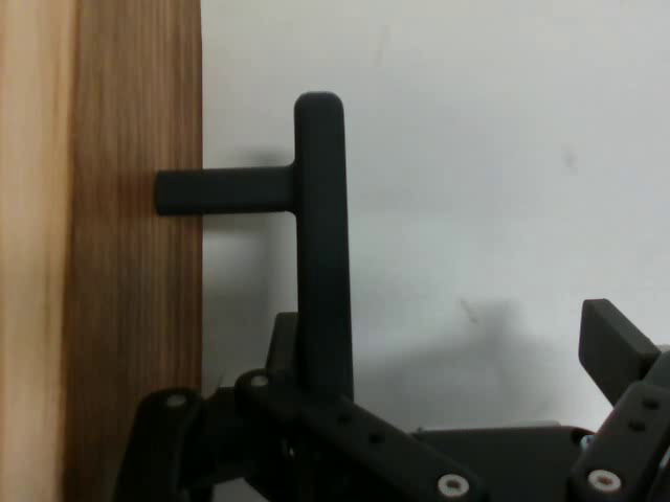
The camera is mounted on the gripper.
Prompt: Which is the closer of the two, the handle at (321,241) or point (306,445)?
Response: point (306,445)

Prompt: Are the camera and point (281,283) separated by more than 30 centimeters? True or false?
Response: false

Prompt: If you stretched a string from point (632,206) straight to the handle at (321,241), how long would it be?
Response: 12.6 centimeters

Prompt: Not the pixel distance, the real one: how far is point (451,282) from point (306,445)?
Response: 11.9 centimeters

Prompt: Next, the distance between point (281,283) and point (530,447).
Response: 12.7 centimeters

